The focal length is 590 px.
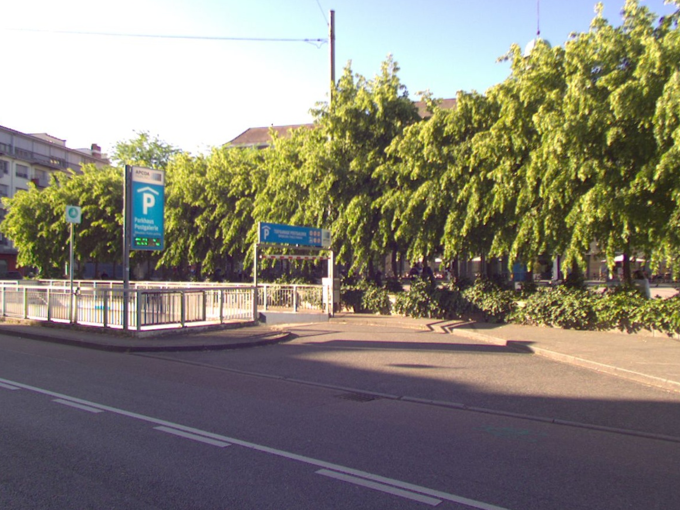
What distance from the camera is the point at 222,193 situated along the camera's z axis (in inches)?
1059

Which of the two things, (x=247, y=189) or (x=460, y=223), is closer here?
(x=460, y=223)

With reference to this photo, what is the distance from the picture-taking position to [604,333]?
14.2m

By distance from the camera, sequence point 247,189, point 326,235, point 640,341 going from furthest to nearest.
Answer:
point 247,189 > point 326,235 > point 640,341

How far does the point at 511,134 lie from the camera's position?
51.6 ft

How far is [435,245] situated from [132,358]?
979 cm

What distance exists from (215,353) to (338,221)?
9420mm

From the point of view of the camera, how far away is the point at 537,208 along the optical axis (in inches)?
603

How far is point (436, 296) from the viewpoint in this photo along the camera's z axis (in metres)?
18.1

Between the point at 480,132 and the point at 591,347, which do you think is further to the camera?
the point at 480,132

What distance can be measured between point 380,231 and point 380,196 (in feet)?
3.76

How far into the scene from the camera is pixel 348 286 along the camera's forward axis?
911 inches

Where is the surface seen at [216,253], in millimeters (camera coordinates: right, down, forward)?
(-5935, -81, 27451)

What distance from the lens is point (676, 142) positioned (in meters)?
13.1

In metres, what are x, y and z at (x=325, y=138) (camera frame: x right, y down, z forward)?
(-0.61, -4.40, 22.96)

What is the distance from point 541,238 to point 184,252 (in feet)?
63.0

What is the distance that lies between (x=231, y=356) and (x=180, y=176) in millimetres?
20780

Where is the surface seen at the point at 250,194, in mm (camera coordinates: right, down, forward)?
(-4095, -2660, 26351)

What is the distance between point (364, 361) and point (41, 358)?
5987 millimetres

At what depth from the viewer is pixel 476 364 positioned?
33.8 feet

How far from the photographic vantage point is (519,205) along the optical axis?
1514cm

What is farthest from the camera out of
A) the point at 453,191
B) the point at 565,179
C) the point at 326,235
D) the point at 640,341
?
the point at 326,235

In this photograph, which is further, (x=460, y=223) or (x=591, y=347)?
(x=460, y=223)
